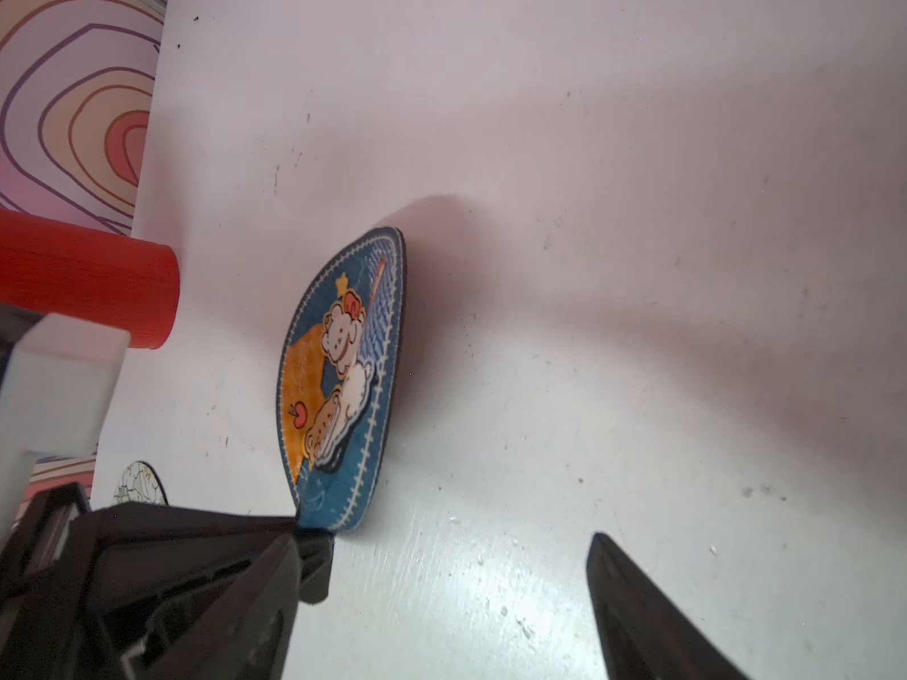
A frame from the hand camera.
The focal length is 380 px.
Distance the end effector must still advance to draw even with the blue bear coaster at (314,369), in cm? About 11.6 centimetres, forward only.
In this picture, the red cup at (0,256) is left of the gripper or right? The red cup at (0,256)? left.
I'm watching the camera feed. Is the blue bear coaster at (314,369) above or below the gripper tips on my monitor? In the camera image, the blue bear coaster at (314,369) is above the gripper tips.
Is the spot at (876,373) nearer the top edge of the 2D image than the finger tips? Yes.
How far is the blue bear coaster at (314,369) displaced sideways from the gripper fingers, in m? 0.074 metres left or so.
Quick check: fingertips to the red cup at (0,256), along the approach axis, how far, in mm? Close to 227 millimetres.
